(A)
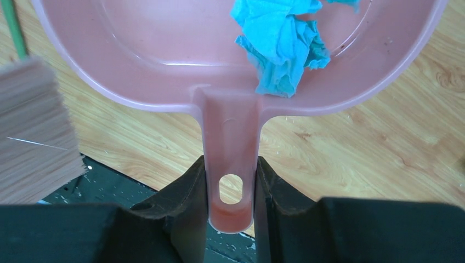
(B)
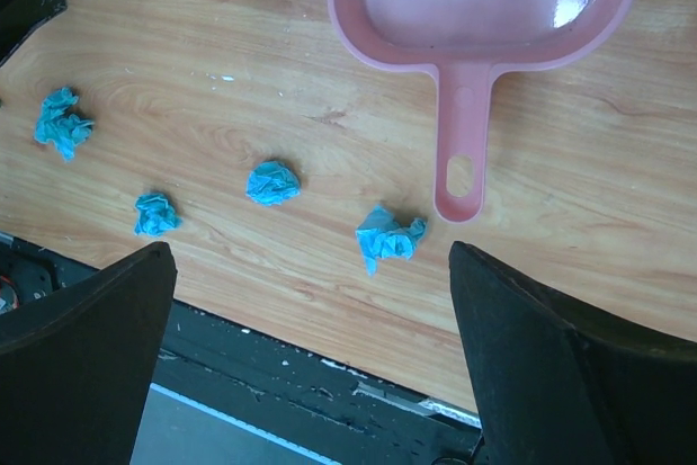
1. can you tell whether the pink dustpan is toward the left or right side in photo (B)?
Right.
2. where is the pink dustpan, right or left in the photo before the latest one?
Left.
